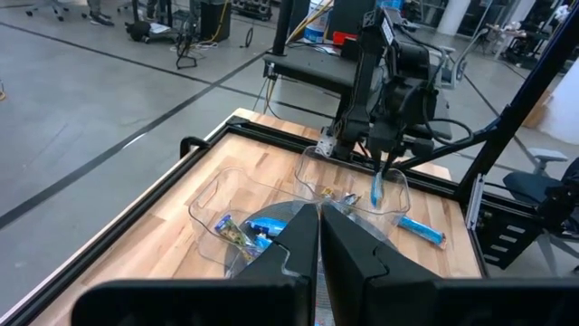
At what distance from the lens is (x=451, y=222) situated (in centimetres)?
73.3

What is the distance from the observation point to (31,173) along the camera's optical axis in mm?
1799

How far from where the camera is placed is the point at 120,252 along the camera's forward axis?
1.692 feet

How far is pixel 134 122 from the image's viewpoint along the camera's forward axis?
7.869 ft

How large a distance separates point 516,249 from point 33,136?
281.6 centimetres

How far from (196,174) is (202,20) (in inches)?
158.85

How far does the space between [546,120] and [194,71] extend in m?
4.223

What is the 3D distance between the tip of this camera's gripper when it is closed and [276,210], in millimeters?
560

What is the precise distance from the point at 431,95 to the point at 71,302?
25.74 inches

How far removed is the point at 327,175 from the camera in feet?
2.642

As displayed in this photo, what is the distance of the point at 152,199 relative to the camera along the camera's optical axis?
616mm

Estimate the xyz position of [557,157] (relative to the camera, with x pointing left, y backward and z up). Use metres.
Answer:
(-1.756, -1.916, 0.061)

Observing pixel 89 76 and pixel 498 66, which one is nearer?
pixel 89 76

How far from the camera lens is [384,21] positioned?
2.008 feet

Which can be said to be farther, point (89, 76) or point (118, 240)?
point (89, 76)

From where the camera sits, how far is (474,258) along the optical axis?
0.644 metres

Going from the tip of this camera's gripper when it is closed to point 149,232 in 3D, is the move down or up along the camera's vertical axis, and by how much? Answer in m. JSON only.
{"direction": "down", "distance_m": 0.108}

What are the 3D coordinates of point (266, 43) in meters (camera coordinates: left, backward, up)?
(0.414, -4.720, 1.975)

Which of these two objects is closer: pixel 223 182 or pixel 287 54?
pixel 223 182

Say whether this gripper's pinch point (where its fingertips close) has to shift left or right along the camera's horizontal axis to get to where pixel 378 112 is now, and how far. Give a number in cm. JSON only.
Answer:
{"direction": "right", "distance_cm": 15.8}

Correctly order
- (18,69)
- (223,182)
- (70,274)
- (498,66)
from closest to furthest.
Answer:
(70,274)
(223,182)
(18,69)
(498,66)

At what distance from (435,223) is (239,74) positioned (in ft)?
10.679

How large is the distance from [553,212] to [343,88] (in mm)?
741

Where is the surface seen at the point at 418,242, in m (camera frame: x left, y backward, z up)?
(-0.284, -0.657, -0.171)

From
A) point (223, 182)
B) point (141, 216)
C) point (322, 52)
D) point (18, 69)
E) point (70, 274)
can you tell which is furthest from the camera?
point (18, 69)

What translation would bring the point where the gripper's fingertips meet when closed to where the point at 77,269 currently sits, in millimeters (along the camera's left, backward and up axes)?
(356, -358, -147)

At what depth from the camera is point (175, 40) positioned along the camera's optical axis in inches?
154.94
